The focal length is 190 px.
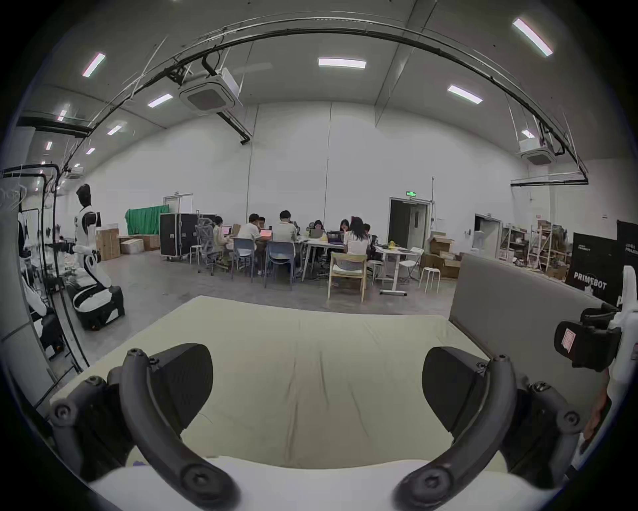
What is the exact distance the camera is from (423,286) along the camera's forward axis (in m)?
3.671

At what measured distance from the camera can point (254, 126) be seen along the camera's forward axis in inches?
214.58

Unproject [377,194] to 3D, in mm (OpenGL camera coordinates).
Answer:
(1900, 2020, -5749)

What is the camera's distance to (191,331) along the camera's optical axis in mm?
867

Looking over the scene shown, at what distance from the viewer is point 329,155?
5.578m

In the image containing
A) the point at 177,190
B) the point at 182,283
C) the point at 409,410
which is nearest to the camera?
the point at 409,410

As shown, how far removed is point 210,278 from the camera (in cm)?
328.4

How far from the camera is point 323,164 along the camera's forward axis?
5641 mm

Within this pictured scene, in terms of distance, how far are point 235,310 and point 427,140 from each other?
7.624m

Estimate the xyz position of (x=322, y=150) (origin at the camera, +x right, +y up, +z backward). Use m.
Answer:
(0.110, 3.449, -5.560)

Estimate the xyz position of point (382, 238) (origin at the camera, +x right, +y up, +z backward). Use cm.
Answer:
(208.8, 59.1, -598.2)

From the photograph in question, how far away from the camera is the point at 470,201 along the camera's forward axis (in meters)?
5.601

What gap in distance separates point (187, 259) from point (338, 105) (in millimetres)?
6972

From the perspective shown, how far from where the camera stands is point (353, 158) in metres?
5.571

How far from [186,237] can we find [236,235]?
180.7 centimetres

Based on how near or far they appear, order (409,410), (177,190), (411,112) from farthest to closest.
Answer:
1. (177,190)
2. (411,112)
3. (409,410)

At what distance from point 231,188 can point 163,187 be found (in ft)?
11.650

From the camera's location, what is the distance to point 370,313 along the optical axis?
2.420m

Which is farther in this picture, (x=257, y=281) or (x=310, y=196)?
(x=310, y=196)

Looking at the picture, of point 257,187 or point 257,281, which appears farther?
point 257,187

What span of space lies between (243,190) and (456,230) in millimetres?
7789

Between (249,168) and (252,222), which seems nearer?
(252,222)

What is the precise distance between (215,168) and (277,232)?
16.259 ft
